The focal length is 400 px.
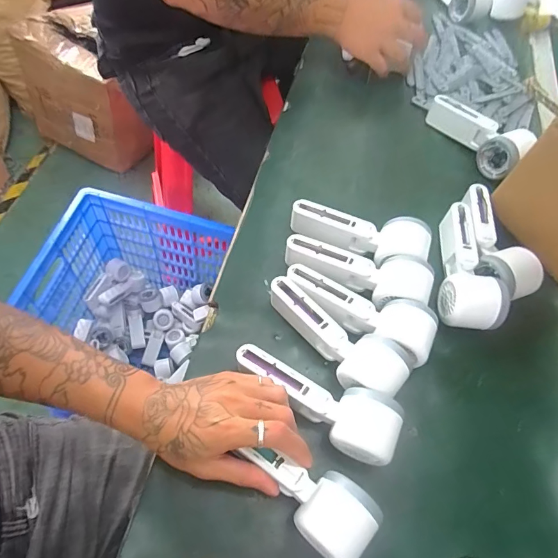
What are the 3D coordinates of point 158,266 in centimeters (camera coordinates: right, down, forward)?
(-36.0, -3.2, 115.4)

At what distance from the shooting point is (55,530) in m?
0.418

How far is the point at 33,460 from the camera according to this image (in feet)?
1.495

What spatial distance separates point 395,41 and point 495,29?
1.093ft

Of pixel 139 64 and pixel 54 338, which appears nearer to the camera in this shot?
pixel 54 338

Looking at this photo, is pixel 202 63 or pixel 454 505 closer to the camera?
pixel 454 505

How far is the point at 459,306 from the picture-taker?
1.480 feet

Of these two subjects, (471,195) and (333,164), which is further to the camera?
(333,164)

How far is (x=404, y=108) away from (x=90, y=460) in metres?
0.713

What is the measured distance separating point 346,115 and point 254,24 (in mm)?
193

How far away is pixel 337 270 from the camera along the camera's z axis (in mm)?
465

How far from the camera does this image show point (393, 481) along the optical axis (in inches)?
15.25

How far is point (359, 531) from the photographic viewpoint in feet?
1.057

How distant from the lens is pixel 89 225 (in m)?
0.980

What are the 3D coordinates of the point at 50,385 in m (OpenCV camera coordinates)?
(-0.207, 0.097, 0.337)

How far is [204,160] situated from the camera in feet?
2.640

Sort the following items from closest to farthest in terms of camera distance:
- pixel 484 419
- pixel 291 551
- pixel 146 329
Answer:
pixel 291 551 < pixel 484 419 < pixel 146 329

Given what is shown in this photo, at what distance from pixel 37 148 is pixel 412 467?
1.718 metres

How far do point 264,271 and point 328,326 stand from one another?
120 millimetres

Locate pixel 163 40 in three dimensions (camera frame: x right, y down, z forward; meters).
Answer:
(-0.222, -0.442, 0.762)

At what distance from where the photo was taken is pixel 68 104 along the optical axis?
1311mm

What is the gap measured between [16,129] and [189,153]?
1143 millimetres

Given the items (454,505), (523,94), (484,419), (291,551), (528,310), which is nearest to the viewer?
(291,551)
